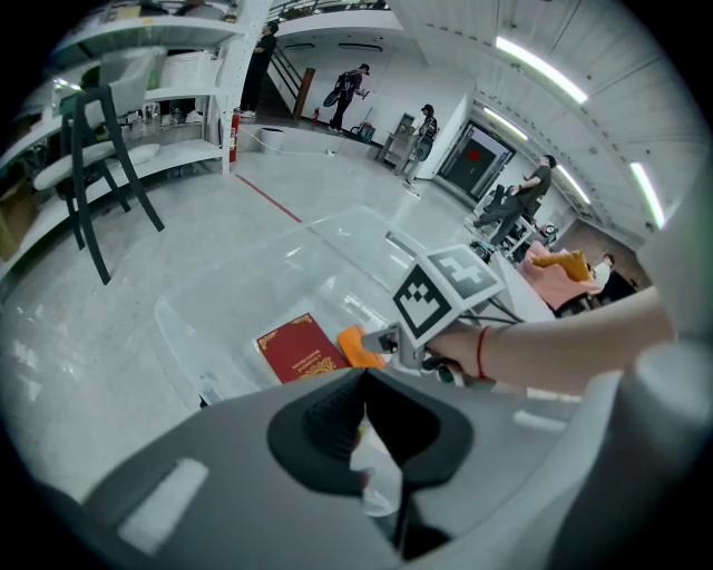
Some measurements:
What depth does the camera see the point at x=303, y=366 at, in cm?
39.1 cm

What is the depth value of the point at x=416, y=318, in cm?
15.1 cm

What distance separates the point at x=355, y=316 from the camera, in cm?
61.1 cm

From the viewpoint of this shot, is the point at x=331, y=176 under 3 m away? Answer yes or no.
yes

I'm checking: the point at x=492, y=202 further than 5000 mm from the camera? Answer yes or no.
no

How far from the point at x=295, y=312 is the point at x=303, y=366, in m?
0.196 m

